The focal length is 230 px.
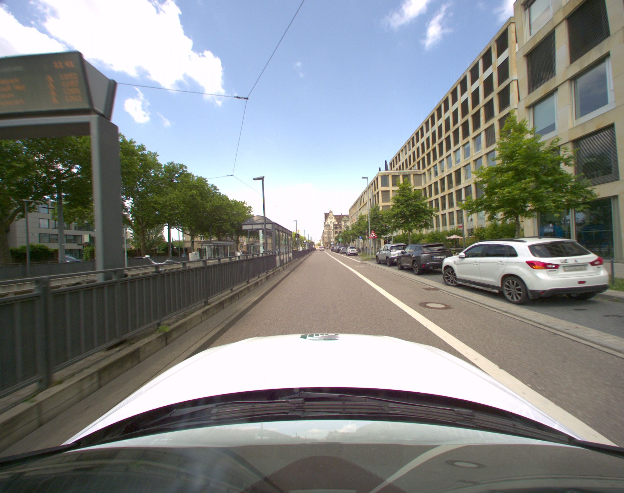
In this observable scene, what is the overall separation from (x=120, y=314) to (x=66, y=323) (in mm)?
562

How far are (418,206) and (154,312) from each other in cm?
2306

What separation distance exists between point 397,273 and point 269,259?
7.02 m

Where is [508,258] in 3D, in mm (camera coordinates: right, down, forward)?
(4934, 342, 6006)

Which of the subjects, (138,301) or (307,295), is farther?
(307,295)

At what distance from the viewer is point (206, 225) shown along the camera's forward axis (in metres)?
57.0

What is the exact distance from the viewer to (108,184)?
113 inches

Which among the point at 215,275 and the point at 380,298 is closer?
the point at 215,275

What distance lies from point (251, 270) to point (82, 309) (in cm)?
576

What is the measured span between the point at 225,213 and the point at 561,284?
50050mm

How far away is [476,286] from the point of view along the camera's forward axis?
7051 mm

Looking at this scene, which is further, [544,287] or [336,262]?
[336,262]

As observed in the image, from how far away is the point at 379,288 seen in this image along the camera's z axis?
8.54 meters

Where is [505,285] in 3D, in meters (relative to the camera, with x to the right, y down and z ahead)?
(4.93, 1.04, 6.09)

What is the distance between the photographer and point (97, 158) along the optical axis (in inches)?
110

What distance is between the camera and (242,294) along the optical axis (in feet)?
22.1

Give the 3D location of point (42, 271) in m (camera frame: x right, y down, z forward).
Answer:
(-17.18, 1.64, 14.62)

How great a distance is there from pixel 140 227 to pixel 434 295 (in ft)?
162

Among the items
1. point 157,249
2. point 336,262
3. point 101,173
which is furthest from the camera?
point 157,249

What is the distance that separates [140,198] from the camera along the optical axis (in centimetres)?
3161

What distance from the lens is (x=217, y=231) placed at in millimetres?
63519

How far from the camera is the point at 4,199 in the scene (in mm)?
21669

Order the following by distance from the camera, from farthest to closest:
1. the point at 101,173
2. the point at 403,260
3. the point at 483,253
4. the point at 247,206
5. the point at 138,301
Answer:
1. the point at 247,206
2. the point at 403,260
3. the point at 483,253
4. the point at 138,301
5. the point at 101,173
